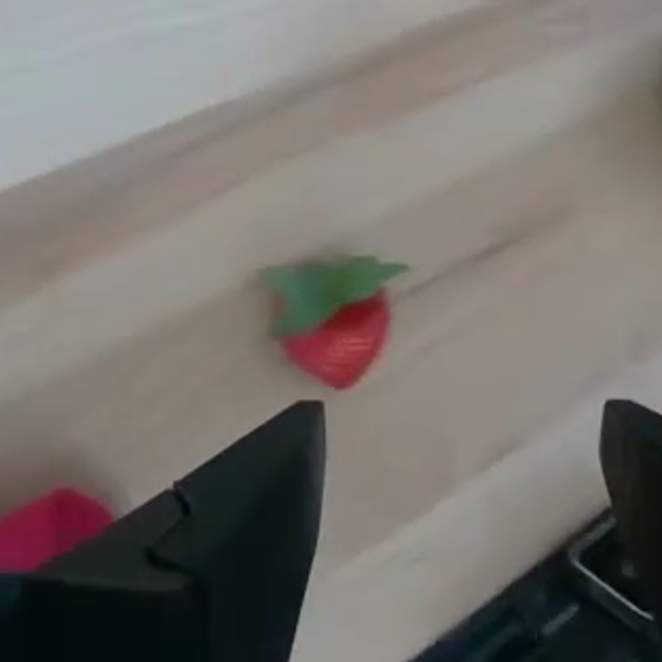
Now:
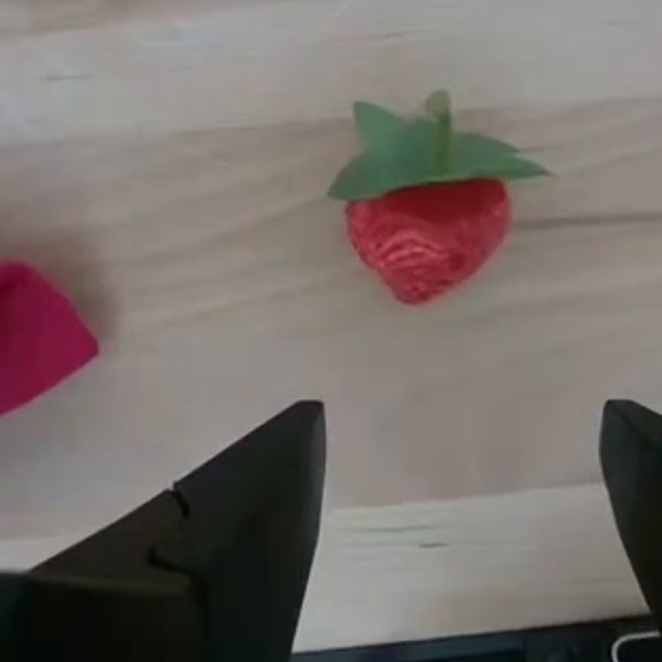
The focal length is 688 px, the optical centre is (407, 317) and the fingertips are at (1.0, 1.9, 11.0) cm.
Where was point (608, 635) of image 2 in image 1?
[566, 550]
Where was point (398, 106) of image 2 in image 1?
[282, 260]
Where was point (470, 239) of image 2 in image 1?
[379, 327]
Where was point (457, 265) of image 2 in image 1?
[375, 347]
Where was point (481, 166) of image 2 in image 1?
[371, 278]
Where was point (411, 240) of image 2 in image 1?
[346, 343]
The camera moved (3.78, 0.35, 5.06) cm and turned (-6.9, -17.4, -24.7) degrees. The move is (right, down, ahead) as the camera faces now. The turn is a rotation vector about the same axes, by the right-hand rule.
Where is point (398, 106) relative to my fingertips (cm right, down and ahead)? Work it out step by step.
In image 1: (282, 260)
Lens distortion: small
Without the rotation = (282, 260) rotated by (6.9, 17.4, 24.7) degrees = (540, 174)
Parallax in x = 540 - 398 = 142 px
Pixels from centre = 540 - 407 = 133 px
Depth = (focal length · move right - pixels from centre · move ahead) / parallax = (688 · 3.78 - 133 · 5.06) / 142 = (2600.64 - 672.98) / 142 = 1927.66 / 142 = 13.6 cm
Right of the camera = (x - centre x) · depth / focal length = (398 - 407) · 13.6 / 688 = -0.2 cm
Down from the camera = (y - centre y) · depth / focal length = (106 - 317) · 13.6 / 688 = -4.2 cm
From the fingertips = (right, down, depth) - fingertips = (-0.2, -4.2, 13.6) - (1.0, 1.9, 11.0) = (-1.2, -6.1, 2.6) cm
If I closed now, would that point be between the fingertips? no
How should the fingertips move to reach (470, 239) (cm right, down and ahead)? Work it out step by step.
In image 1: (379, 327)
Lens distortion: small
Without the rotation = (379, 327) rotated by (6.9, 17.4, 24.7) degrees = (603, 278)
Parallax in x = 603 - 470 = 133 px
Pixels from centre = 603 - 407 = 196 px
Depth = (focal length · move right - pixels from centre · move ahead) / parallax = (688 · 3.78 - 196 · 5.06) / 133 = (2600.64 - 991.76) / 133 = 1608.88 / 133 = 12.1 cm
Right of the camera = (x - centre x) · depth / focal length = (470 - 407) · 12.1 / 688 = 1.1 cm
Down from the camera = (y - centre y) · depth / focal length = (239 - 317) · 12.1 / 688 = -1.4 cm
From the fingertips = (right, down, depth) - fingertips = (1.1, -1.4, 12.1) - (1.0, 1.9, 11.0) = (0.1, -3.3, 1.1) cm
If I closed now, would that point be between the fingertips? no
